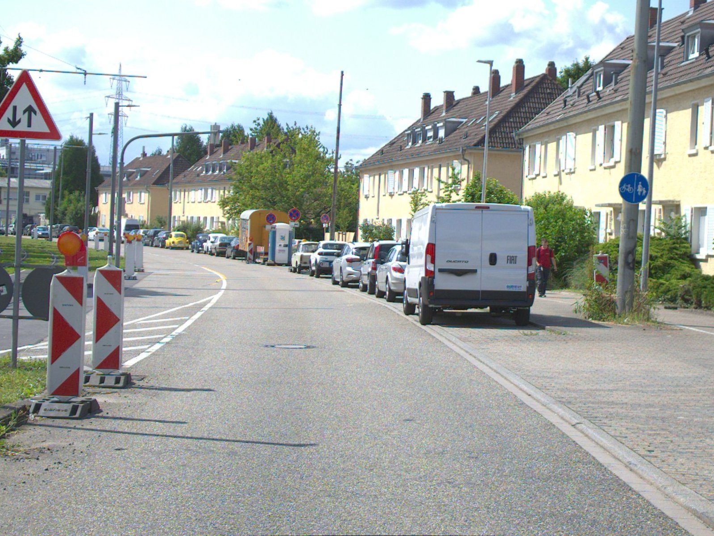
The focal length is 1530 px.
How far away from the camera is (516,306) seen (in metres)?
27.5

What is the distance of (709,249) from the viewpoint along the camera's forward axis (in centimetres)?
4255

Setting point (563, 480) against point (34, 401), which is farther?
point (34, 401)

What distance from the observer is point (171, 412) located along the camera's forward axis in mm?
13421

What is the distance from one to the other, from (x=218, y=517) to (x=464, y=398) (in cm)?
688

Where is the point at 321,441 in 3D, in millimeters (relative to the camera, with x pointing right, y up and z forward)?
(-267, -1306, 11580)

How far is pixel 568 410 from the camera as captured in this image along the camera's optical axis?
14123 mm

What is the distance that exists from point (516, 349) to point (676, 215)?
24.5m

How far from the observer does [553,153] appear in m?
62.5

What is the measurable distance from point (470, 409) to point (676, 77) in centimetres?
3522

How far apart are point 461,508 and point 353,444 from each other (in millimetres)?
2811

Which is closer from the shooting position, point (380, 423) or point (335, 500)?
point (335, 500)

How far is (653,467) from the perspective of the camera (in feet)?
34.5

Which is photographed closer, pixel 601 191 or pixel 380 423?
pixel 380 423

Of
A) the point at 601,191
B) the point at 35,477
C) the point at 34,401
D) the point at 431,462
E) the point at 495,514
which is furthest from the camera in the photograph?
the point at 601,191

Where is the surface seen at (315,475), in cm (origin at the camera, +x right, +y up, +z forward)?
(-27, -134, 996)

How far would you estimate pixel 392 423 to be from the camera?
12964 mm

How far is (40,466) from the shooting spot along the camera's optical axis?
10257 millimetres

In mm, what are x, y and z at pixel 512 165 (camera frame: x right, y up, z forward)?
(7735, 5086, 76213)

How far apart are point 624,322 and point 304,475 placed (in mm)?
19354

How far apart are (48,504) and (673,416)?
23.0 feet

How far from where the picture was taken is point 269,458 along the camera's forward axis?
1064 centimetres

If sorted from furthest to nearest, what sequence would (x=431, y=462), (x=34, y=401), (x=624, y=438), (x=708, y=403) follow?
(x=708, y=403) > (x=34, y=401) > (x=624, y=438) > (x=431, y=462)
